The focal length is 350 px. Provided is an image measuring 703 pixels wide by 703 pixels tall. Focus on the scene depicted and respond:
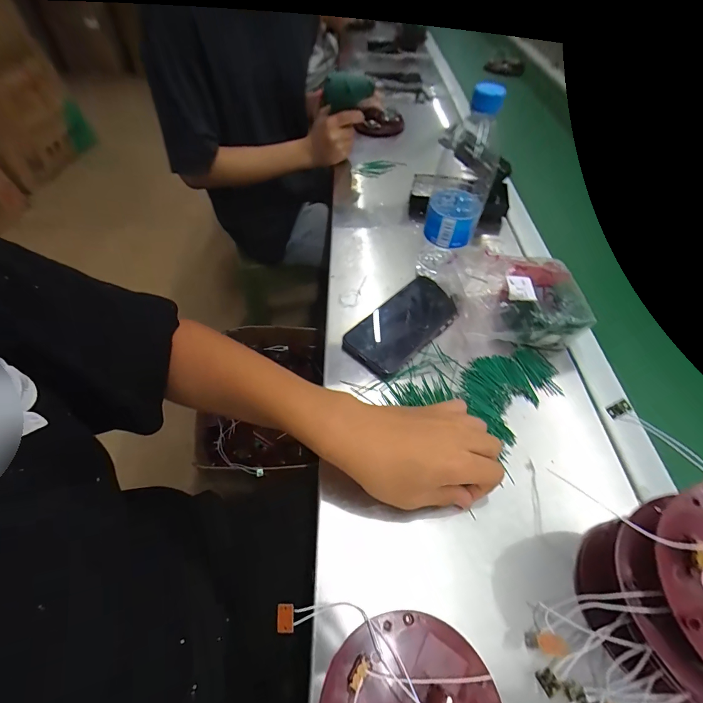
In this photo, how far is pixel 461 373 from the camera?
39.9 centimetres

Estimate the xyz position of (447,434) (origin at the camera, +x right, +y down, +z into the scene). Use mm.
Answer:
(76, 66, 276)

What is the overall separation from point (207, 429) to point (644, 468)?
0.742m

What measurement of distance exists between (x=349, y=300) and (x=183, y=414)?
737 mm

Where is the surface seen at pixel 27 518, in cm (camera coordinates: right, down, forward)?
(-15.9, 8.2, 17.1)

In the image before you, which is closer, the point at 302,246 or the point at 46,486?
the point at 46,486

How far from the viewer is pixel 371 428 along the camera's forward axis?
0.924 feet

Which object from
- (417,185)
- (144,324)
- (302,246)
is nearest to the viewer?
(144,324)

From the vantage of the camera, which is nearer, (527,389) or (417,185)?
(527,389)

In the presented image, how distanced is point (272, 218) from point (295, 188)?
12.0 cm

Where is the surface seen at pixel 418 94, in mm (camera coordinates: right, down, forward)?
(117, -448, 605)

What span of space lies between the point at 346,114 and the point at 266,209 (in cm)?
28.2

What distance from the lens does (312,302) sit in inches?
58.95

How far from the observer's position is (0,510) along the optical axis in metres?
0.160

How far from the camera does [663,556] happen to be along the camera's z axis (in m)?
0.215

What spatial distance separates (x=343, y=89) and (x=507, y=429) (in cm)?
59.0

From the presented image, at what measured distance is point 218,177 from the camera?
2.323 ft

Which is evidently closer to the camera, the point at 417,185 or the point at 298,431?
the point at 298,431

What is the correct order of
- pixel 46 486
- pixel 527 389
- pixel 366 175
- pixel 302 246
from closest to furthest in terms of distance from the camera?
pixel 46 486 → pixel 527 389 → pixel 366 175 → pixel 302 246

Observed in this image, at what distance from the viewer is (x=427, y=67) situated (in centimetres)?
111.8

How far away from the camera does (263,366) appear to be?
32.7cm

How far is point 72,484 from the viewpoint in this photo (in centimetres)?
20.3

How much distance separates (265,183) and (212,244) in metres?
0.579
